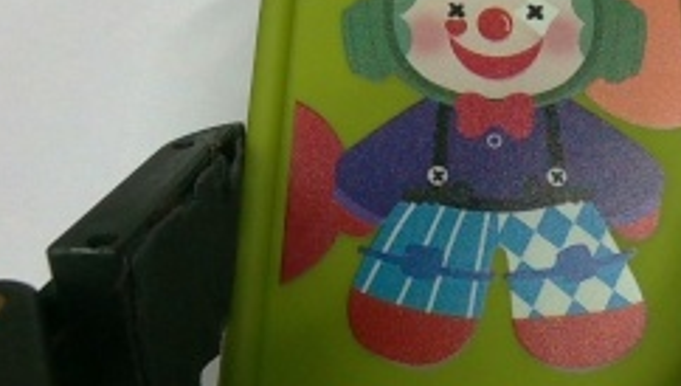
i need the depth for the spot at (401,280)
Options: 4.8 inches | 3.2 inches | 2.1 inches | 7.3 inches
3.2 inches
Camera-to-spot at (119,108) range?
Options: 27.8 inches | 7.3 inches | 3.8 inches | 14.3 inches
7.3 inches
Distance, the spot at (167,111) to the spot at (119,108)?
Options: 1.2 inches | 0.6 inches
0.6 inches
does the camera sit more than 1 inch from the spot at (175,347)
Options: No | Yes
Yes
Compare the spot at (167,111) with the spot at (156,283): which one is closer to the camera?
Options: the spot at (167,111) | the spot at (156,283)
the spot at (156,283)
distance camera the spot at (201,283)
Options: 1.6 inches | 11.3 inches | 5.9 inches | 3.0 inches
3.0 inches
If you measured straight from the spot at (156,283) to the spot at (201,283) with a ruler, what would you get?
0.4 inches.
